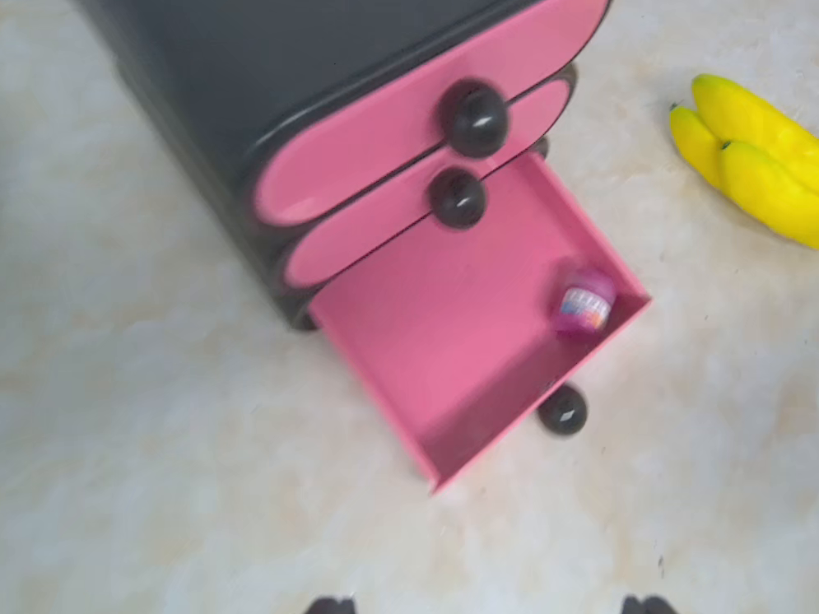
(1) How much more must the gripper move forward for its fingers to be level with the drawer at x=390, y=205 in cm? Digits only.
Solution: 17.6
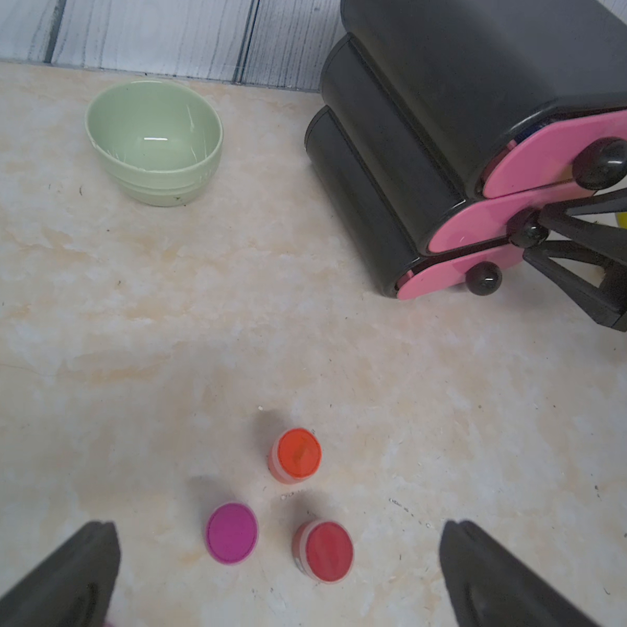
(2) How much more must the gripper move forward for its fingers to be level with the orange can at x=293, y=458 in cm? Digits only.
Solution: 10.8
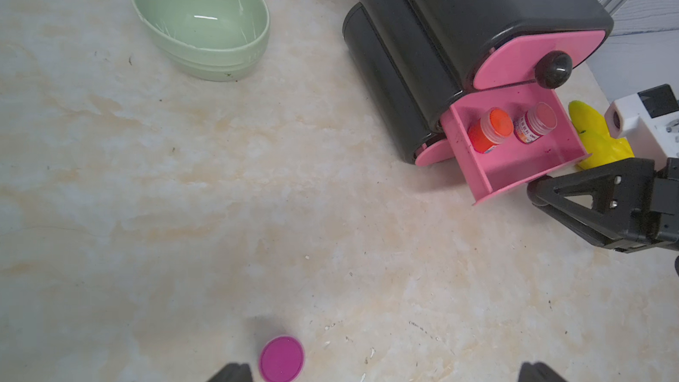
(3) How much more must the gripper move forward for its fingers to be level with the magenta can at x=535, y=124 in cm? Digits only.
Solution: 24.8
